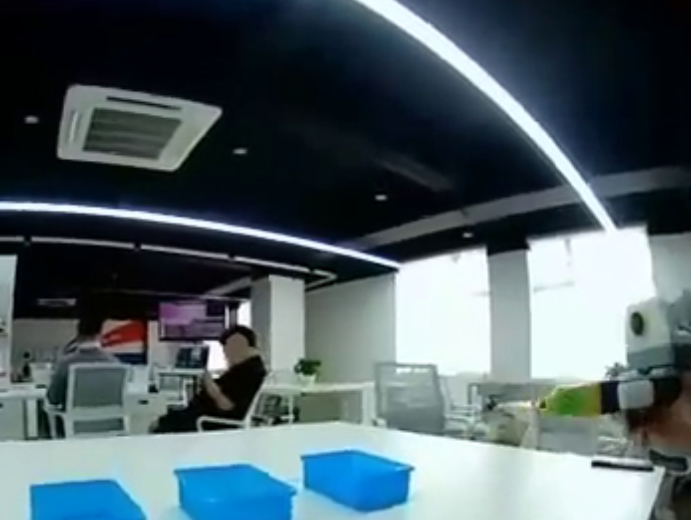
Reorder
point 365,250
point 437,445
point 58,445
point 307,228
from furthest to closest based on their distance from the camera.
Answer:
1. point 365,250
2. point 307,228
3. point 437,445
4. point 58,445

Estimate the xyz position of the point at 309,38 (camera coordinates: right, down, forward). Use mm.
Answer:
(-128, -1217, 2052)

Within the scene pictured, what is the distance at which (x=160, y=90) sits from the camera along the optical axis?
7.040 ft

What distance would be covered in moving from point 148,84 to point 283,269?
11.822 feet

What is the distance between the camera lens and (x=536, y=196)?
388.7cm

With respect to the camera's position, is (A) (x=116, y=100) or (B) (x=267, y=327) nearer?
(A) (x=116, y=100)

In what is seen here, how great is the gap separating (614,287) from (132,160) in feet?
15.491

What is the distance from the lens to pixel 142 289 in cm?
485.1

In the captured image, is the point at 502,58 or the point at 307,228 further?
the point at 307,228

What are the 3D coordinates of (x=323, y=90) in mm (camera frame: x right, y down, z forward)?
(-92, -1083, 2513)

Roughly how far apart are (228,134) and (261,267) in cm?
280.4

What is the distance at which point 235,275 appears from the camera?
5.405m

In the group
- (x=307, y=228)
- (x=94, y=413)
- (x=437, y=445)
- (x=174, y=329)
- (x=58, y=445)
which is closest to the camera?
(x=58, y=445)

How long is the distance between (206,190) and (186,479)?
11.336 ft

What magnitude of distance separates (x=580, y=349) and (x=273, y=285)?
380.6 cm

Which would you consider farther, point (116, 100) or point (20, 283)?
point (20, 283)

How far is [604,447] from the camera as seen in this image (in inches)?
65.89

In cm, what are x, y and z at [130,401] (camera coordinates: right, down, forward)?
(-164.9, 103.3, 278.1)

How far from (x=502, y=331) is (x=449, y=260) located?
1148 millimetres

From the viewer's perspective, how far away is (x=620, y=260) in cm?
402.7

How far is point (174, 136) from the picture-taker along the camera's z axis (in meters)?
2.527

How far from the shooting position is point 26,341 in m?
3.953

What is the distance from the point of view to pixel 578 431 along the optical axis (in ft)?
6.048
